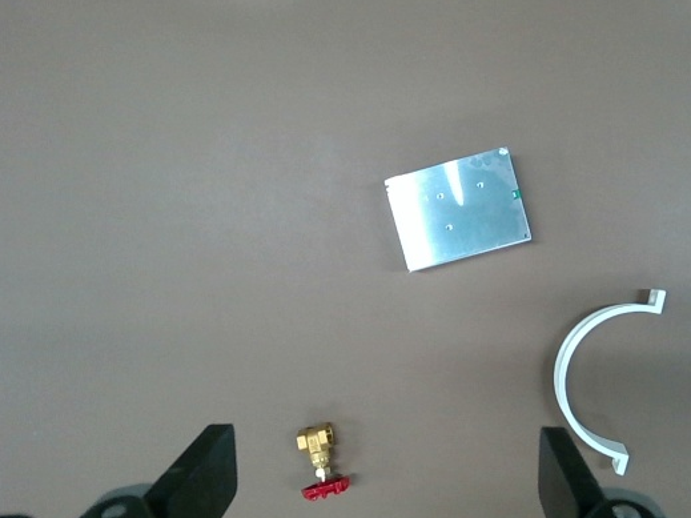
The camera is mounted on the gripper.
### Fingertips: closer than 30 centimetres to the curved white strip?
No.

